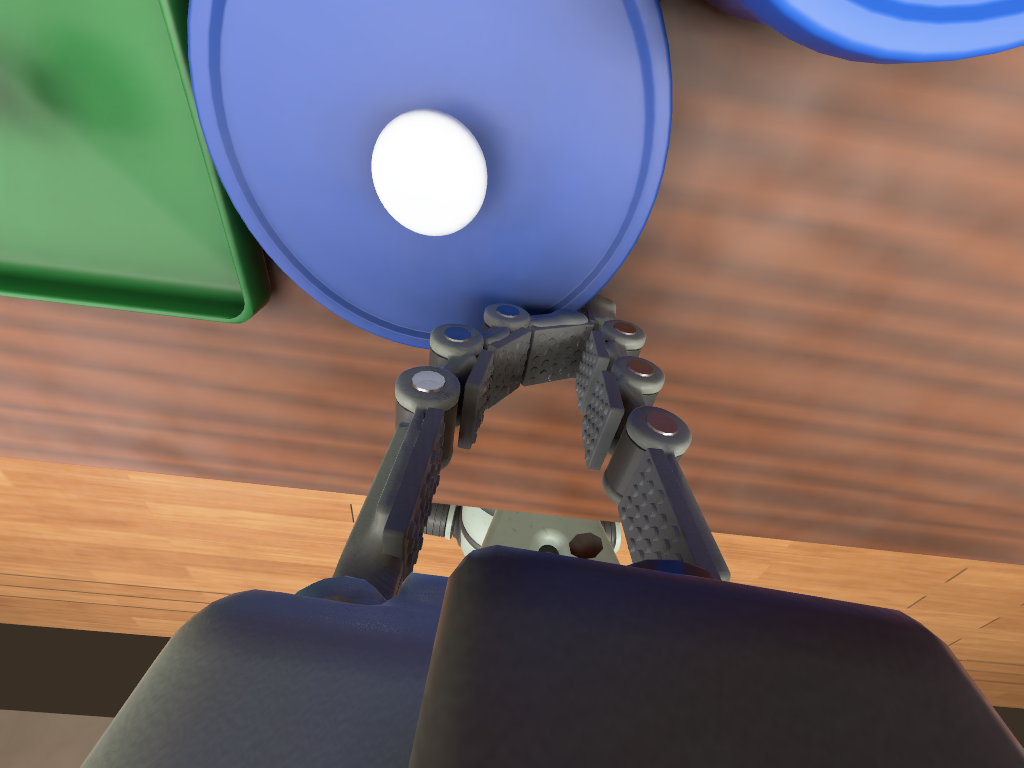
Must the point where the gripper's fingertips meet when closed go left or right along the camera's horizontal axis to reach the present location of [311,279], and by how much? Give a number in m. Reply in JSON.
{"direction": "left", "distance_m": 0.080}

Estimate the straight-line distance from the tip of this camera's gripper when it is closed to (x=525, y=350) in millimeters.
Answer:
24

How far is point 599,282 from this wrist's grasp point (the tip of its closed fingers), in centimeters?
2.6

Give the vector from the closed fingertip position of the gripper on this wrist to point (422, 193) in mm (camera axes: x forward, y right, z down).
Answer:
(-49, -34, -29)

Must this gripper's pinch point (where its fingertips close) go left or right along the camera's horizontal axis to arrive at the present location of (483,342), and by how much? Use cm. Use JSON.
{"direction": "left", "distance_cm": 2.1}

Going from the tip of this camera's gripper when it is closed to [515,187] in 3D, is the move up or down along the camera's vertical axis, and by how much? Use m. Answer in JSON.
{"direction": "up", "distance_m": 0.040}

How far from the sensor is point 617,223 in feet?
0.417

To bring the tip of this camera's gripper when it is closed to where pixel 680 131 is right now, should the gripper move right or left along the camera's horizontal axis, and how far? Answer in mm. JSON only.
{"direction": "right", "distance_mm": 39}

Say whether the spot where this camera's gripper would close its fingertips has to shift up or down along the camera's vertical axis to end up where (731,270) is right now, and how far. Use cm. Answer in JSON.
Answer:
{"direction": "up", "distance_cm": 2.5}

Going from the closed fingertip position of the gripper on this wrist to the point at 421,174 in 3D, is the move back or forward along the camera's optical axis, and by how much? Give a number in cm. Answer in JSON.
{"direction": "back", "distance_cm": 5.1}

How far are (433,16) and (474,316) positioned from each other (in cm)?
8.1

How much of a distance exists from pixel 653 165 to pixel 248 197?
11.8cm

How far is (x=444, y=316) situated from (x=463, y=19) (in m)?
0.081

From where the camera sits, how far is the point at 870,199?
0.446 feet

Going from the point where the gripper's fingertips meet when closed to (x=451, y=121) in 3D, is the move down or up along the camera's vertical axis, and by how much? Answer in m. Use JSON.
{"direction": "up", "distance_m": 0.042}

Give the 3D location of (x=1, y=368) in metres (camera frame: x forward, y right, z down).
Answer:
(0.187, -0.234, -0.007)

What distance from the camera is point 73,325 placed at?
0.173 metres

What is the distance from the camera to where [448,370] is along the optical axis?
10.3cm

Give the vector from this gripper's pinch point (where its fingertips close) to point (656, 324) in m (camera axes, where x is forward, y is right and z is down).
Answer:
(0.017, 0.046, -0.007)

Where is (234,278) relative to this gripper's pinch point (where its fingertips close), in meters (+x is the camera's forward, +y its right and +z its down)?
(0.007, -0.118, -0.023)
